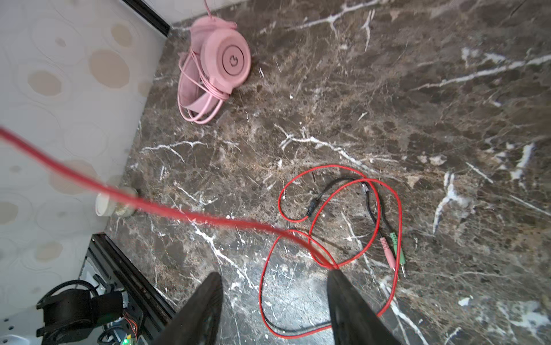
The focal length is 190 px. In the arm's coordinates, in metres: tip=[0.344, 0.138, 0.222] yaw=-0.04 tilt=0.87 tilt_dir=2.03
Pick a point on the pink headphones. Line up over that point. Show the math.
Pink headphones: at (217, 72)
Going straight down, the gripper lands at: (348, 244)
Error right in the image ≈ -0.200 m
Error up in the image ≈ 0.298 m
Image right, in the arm's axes = (cos(yaw), sin(yaw)) = (cos(-0.04), sin(-0.04)) = (0.999, -0.040)
Image up, in the arm's axes = (-sin(yaw), cos(yaw)) = (0.040, 0.999)
Move = error right × image right + error up × image up = -0.200 × (0.999, -0.040) + 0.298 × (0.040, 0.999) = (-0.188, 0.306) m
Target = tip + move = (0.344, 0.138) + (-0.188, 0.306) = (0.156, 0.444) m
Distance to move = √((-0.188)² + 0.306²) = 0.359 m
Lined up already (within 0.02 m)? 0.359 ≥ 0.02, so no
